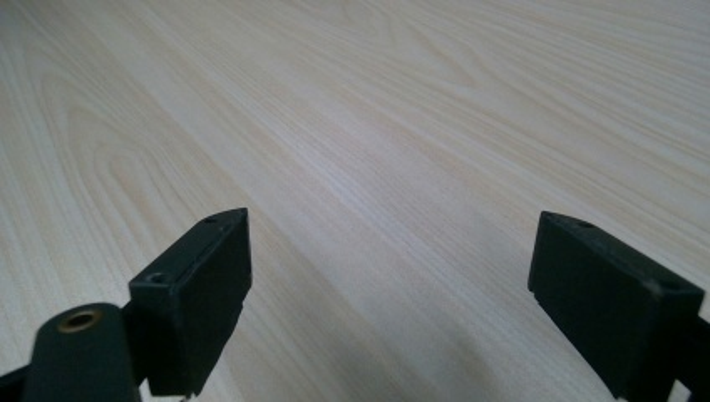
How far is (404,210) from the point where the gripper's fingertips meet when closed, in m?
0.045

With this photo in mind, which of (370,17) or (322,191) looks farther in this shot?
(370,17)

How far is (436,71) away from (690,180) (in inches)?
5.08

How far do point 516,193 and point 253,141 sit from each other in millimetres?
126

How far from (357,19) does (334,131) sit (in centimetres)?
10.2

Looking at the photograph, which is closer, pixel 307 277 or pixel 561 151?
pixel 307 277

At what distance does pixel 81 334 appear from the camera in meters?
0.056

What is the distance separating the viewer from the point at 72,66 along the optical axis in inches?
8.81

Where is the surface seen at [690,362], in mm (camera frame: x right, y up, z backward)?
(56, -27, -60)

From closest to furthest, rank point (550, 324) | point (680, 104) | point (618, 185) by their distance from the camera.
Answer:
1. point (550, 324)
2. point (618, 185)
3. point (680, 104)

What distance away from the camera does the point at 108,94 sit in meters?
0.207

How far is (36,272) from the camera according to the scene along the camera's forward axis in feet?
0.480

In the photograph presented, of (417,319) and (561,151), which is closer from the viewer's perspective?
(417,319)

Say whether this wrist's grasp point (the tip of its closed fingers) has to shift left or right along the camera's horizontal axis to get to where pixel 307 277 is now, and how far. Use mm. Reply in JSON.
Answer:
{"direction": "left", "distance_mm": 27}

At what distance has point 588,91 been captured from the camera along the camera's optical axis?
0.632 ft

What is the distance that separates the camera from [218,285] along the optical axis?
77mm

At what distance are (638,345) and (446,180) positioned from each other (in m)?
0.107

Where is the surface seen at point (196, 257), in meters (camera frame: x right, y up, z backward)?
(-0.031, -0.011, -0.070)

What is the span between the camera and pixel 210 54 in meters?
0.224

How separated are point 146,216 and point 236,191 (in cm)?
4.0

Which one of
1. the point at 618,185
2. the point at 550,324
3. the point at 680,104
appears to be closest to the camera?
the point at 550,324

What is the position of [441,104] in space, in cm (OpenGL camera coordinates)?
(4.6, 5.0, -19.1)

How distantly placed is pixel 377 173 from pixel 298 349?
82mm

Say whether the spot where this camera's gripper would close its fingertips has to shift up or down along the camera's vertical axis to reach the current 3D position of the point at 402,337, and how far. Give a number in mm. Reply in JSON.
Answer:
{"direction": "down", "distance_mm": 41}

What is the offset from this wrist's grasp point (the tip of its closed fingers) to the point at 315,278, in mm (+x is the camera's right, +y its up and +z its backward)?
(-24, -24, -28)

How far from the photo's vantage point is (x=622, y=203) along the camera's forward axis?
0.153 m

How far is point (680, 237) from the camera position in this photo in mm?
143
